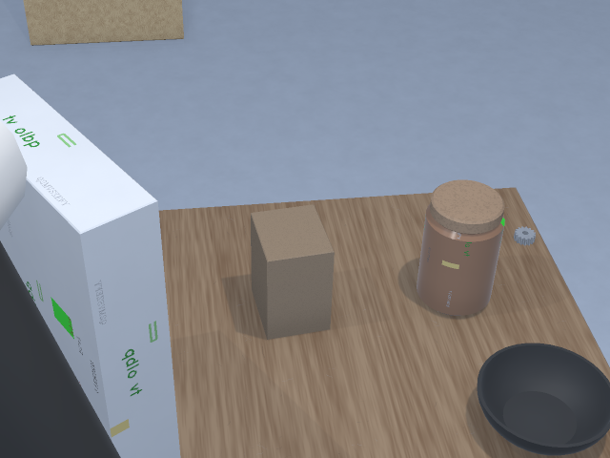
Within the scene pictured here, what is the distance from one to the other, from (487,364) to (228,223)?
34.4cm

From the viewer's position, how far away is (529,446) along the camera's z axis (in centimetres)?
78.8

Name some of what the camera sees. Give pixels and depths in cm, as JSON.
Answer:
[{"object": "jar", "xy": [460, 247], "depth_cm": 89.2}, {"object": "bowl", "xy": [544, 398], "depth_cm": 86.6}]

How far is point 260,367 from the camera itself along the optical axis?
0.892 metres

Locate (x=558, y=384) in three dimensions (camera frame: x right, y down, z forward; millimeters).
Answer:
(227, 139, 871)

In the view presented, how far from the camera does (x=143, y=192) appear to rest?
0.597m

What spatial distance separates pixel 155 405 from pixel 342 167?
182.3 centimetres

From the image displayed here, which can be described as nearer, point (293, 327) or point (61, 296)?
point (61, 296)

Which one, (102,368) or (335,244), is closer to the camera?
(102,368)

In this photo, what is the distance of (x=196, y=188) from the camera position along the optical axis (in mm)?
2395

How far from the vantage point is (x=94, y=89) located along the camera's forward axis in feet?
9.043

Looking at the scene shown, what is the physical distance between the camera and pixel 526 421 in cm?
84.5

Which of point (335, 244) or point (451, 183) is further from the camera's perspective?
point (335, 244)

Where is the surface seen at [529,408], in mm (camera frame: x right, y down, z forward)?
(198, 159, 856)

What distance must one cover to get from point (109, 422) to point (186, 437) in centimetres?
16.8

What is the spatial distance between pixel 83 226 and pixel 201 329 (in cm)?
37.4

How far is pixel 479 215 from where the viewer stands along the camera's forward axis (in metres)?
0.885

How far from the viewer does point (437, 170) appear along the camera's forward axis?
2.481 metres
